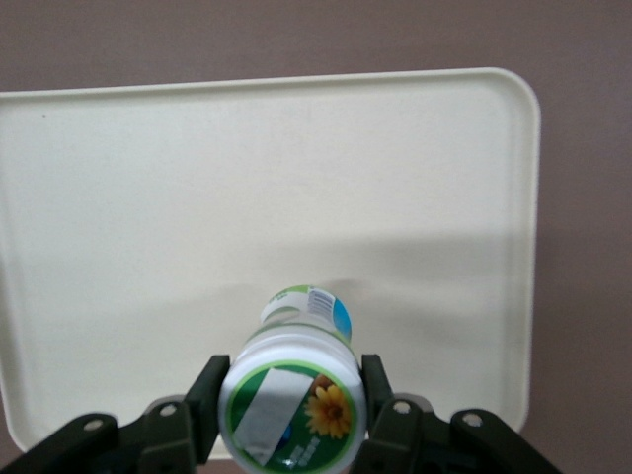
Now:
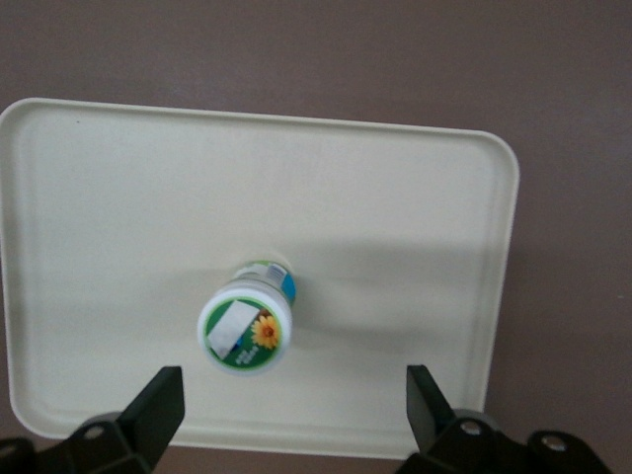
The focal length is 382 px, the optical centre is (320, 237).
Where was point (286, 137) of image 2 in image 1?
[271, 104]
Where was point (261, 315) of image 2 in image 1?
moved
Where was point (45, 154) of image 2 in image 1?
[14, 156]
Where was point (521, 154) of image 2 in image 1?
[539, 90]
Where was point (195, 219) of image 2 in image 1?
[182, 208]
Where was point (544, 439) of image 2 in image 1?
on the gripper
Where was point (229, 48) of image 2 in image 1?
[197, 13]
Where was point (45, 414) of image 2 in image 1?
hidden
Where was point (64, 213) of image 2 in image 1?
[42, 218]
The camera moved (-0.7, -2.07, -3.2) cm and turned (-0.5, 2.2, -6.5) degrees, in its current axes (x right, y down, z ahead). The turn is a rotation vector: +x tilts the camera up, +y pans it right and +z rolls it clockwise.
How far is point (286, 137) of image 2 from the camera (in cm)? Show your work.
Match in image 1: (271, 104)
Lens distortion: small
Without the rotation = (271, 104) rotated by (0.5, -2.2, 6.5) degrees = (272, 94)
Parallax in y = 94 - 137 = -43 px
Pixels from centre = 94 - 237 = -143 px
Depth = (focal length * move down - pixels from centre * move ahead) / parallax = (382 * (-2.07) - (-143) * (-3.2)) / (-43) = (-790.74 - 457.6) / (-43) = -1248.34 / (-43) = 29.0 cm
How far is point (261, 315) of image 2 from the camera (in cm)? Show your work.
Match in image 1: it moved, so can't triangulate
Depth by eye ≈ 20.2 cm
